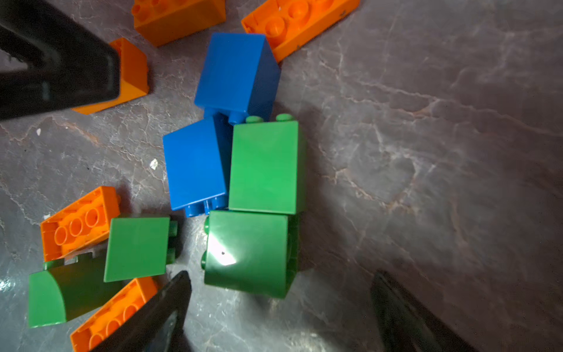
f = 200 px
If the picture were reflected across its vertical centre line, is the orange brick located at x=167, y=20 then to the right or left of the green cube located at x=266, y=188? right
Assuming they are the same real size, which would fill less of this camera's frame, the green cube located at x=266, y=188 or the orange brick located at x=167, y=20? the orange brick
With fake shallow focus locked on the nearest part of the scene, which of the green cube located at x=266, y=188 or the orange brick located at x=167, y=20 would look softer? the orange brick
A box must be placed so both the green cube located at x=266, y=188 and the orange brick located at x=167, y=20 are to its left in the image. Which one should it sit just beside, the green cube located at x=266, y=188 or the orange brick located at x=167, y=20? the green cube
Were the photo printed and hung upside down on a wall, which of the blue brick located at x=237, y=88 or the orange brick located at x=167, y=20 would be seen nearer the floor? the orange brick
